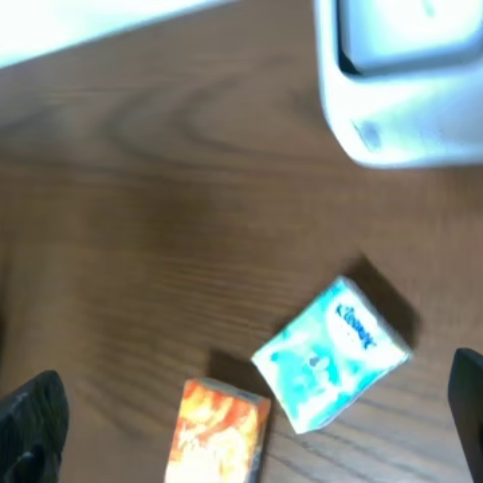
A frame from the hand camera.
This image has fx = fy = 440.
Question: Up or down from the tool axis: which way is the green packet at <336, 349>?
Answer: down

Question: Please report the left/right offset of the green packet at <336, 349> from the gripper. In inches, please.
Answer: right 1.9

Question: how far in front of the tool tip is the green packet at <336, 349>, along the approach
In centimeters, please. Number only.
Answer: 11.2

